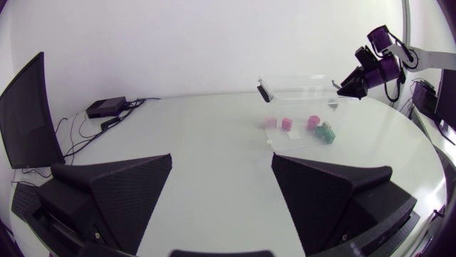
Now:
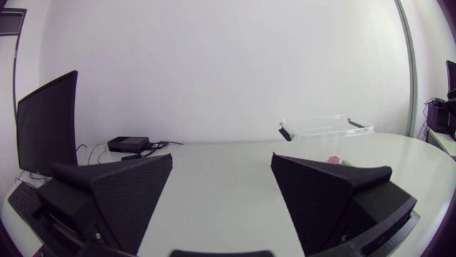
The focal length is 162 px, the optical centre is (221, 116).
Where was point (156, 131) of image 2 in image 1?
[132, 88]
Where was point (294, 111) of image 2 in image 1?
[275, 62]
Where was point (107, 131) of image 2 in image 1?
[83, 96]
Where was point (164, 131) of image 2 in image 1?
[140, 87]
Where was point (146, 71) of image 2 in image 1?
[116, 29]
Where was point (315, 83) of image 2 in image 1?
[299, 36]
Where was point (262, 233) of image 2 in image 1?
[241, 197]
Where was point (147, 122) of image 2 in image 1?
[121, 81]
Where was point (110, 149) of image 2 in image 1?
[90, 116]
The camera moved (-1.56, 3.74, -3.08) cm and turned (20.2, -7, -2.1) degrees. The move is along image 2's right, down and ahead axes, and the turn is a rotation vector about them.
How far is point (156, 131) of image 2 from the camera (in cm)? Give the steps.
Same point in image 1: (132, 88)
Lens distortion: too large to triangulate
Estimated depth: about 87.9 cm
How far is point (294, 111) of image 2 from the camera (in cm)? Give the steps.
Same point in image 1: (275, 62)
Lens distortion: too large to triangulate
Estimated depth: about 76.8 cm
